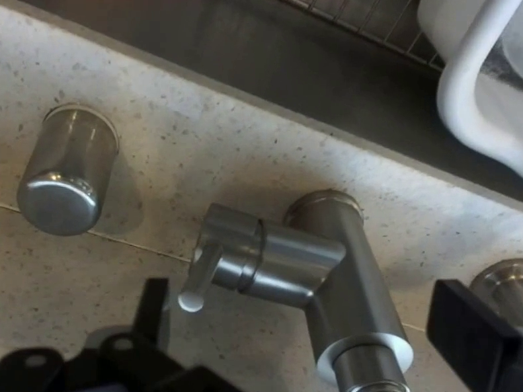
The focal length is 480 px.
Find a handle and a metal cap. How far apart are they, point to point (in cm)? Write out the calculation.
Handle: at (200, 278), depth ≈ 22.0 cm
Metal cap: at (64, 176), depth ≈ 23.7 cm
Offset across the image ≈ 8.2 cm
Depth offset = 23.7 - 22.0 = 1.7 cm
Distance = sqrt(offset across the image^2 + depth offset^2) = sqrt(8.2^2 + 1.7^2) = 8.4 cm
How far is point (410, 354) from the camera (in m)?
0.239
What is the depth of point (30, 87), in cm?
27.2
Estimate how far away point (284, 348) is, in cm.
32.8
